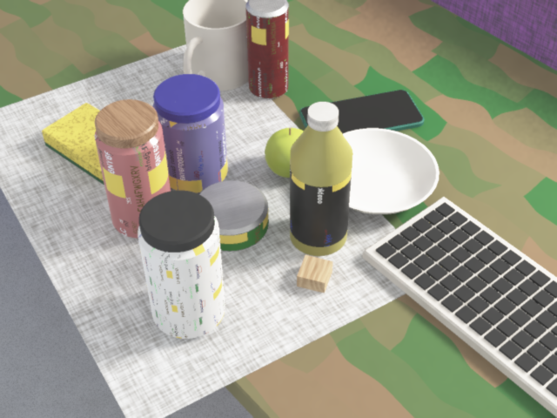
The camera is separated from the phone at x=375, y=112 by 1.110 metres.
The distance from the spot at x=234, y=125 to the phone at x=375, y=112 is 0.182 metres.
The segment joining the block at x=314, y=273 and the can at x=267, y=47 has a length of 0.323 metres.
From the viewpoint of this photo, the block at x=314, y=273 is 0.910 metres away.
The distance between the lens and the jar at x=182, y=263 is 0.785 metres.
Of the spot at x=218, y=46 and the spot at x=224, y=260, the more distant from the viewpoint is the spot at x=218, y=46.
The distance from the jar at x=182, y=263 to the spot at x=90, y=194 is 0.280 metres.
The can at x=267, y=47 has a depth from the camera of 1.079 metres.
